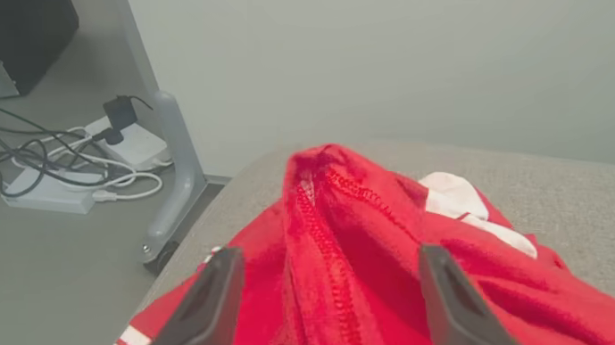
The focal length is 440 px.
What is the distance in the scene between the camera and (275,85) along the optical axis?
609 mm

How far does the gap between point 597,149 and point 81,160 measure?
0.88 m

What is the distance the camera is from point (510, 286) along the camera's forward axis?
0.470ft

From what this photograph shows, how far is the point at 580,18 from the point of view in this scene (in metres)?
0.44

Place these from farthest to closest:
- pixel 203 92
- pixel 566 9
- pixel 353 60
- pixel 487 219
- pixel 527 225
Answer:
pixel 203 92 → pixel 353 60 → pixel 566 9 → pixel 527 225 → pixel 487 219

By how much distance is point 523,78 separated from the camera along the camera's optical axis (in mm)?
500

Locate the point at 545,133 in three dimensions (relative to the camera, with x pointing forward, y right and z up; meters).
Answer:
(0.536, 0.299, 0.049)

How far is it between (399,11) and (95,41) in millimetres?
1070

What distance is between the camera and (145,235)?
688 mm

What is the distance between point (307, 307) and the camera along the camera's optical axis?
12.9 centimetres

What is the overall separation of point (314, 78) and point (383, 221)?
0.46 meters

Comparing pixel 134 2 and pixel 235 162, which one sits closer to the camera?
pixel 134 2

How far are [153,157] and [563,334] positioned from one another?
83.2 centimetres

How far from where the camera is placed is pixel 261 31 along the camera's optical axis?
1.836 feet

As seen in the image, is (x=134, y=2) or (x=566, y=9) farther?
(x=134, y=2)

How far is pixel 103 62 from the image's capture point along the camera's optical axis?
119.2cm

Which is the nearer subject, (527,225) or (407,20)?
(527,225)

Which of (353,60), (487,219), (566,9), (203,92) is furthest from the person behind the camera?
(203,92)

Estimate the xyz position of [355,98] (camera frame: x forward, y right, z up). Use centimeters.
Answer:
(58.5, 6.4, 9.7)

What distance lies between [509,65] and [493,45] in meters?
0.03

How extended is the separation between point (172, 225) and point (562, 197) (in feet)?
1.89

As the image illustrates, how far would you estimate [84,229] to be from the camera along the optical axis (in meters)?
0.79

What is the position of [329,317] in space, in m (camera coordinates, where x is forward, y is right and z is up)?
(0.125, 0.006, -0.042)
